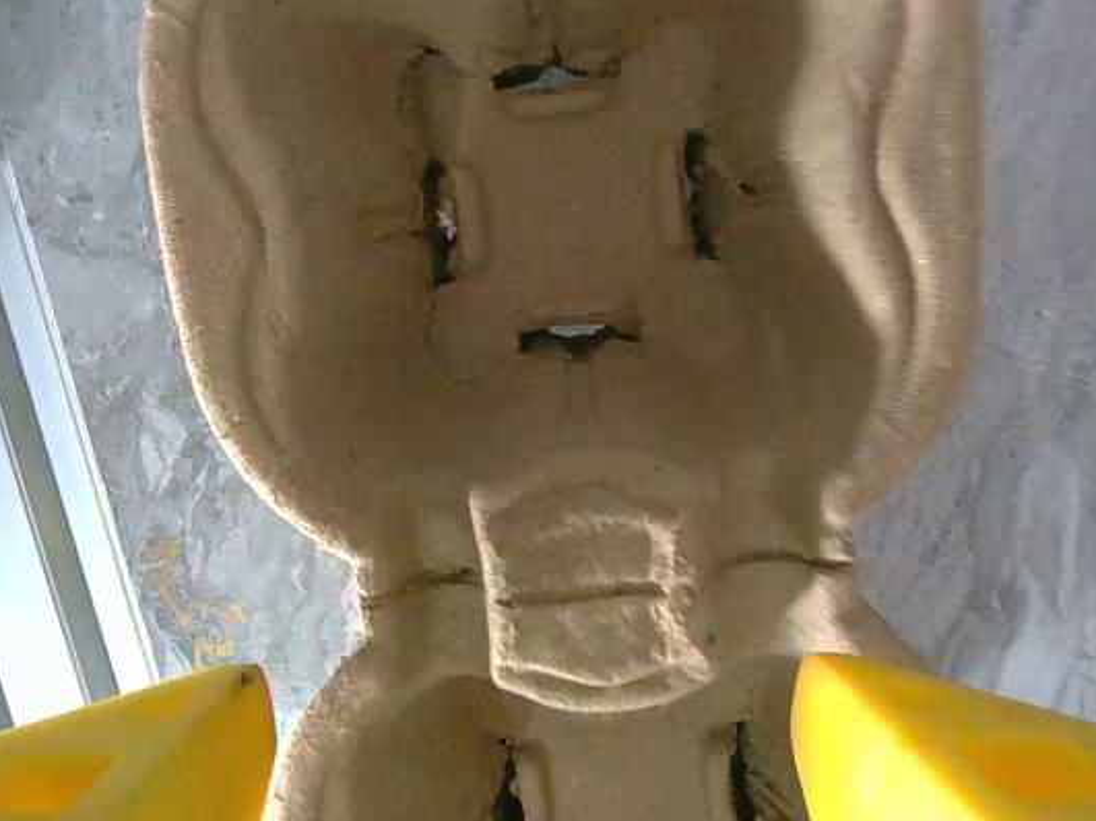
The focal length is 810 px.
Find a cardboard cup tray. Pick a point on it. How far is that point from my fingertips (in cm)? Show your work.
Where the fingertips would meet: at (534, 697), depth ~ 9.3 cm
Cardboard cup tray: at (562, 310), depth ~ 15.2 cm
Ahead = object depth - fingertip depth = 15.2 - 9.3 = 5.9 cm
Right of the fingertips ~ 0.6 cm
Down from the fingertips ~ -5.1 cm
Distance = sqrt(ahead**2 + right**2 + down**2) = sqrt(5.9**2 + 0.6**2 + (-5.1)**2) = 7.8 cm
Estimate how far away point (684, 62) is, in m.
0.135
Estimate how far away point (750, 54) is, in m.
0.125
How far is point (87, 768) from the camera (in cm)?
7.0
